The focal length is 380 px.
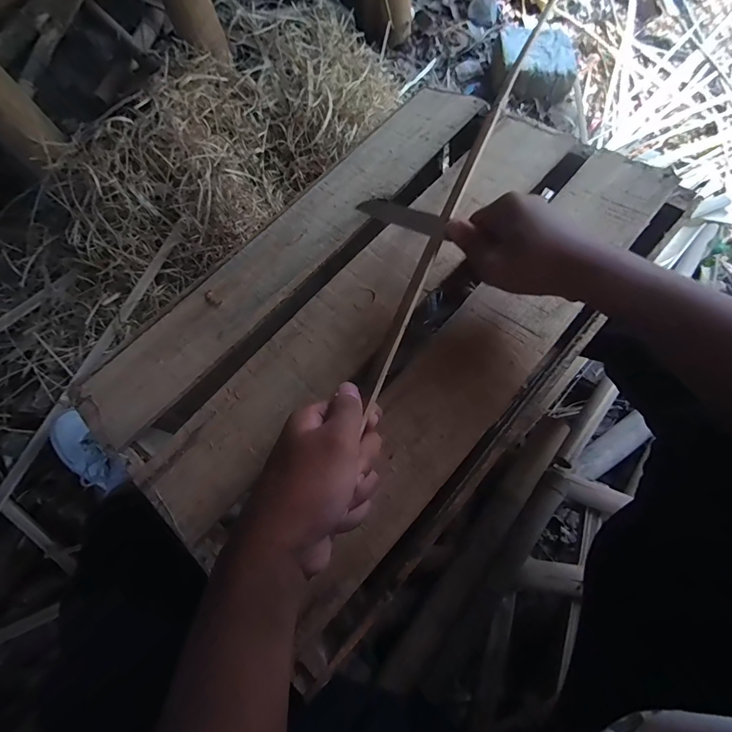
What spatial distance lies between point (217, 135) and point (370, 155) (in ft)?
1.700

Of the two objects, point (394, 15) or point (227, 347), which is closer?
point (227, 347)

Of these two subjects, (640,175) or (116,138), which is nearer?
(640,175)

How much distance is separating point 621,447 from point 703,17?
1.418 m

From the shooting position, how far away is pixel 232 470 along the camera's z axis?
33.2 cm

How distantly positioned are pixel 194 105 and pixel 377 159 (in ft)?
1.982

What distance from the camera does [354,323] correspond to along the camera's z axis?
379mm

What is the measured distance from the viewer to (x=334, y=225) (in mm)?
434

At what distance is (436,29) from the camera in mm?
1121

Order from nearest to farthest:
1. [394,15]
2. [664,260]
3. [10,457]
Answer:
[10,457], [664,260], [394,15]

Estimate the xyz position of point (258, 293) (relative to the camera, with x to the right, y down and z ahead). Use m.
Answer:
(-0.116, -0.078, 0.406)

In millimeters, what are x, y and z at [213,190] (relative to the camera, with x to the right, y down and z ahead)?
(-312, -359, 771)

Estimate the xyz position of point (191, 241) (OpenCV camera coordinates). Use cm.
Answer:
(-36.9, -26.3, 79.5)

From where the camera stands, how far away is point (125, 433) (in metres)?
0.359

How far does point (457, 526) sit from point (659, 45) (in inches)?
59.09

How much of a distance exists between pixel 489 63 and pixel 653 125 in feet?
1.593

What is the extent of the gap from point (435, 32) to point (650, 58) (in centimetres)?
63.4

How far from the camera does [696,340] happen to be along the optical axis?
0.892ft

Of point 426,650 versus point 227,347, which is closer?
point 227,347

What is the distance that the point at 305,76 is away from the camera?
0.908 meters

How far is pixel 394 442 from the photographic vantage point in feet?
1.075

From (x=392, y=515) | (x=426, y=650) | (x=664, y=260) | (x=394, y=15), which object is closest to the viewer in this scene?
(x=392, y=515)

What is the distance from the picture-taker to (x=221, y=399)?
0.362 m
